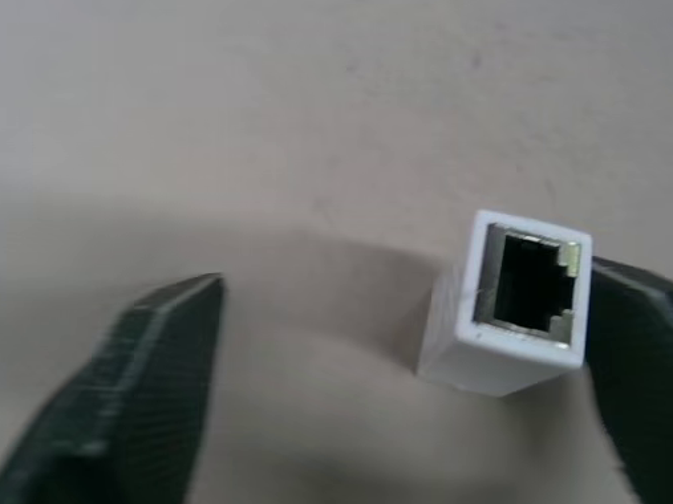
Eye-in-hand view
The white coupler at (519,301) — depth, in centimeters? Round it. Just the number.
9
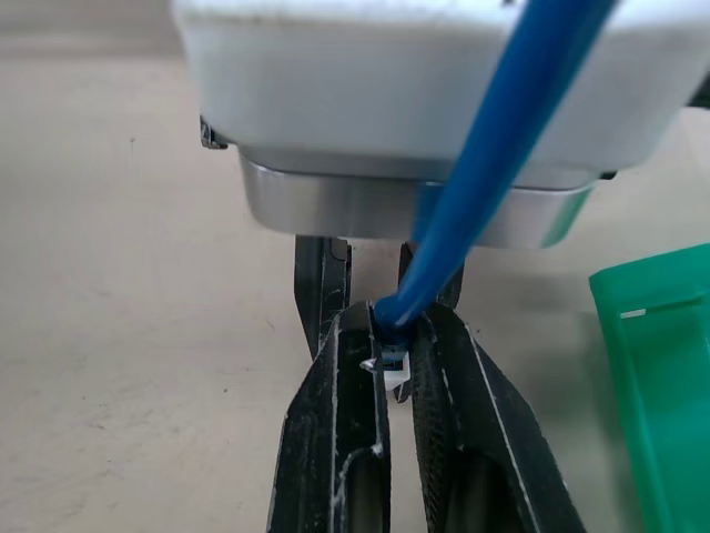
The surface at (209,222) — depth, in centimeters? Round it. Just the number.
15
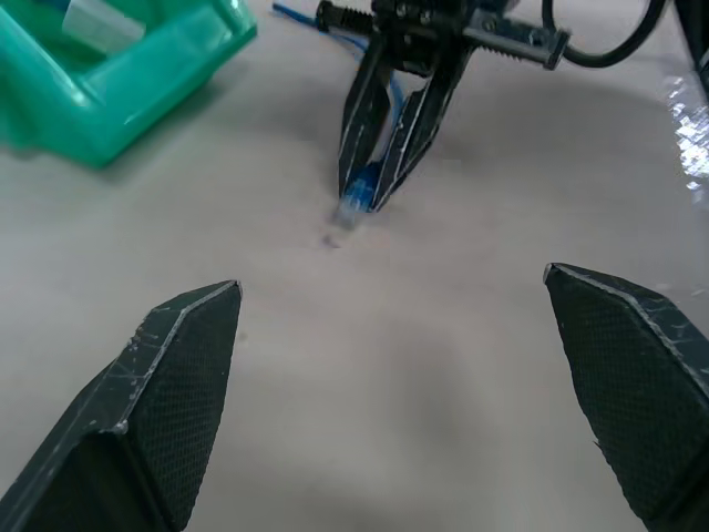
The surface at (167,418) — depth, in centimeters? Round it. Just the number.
6
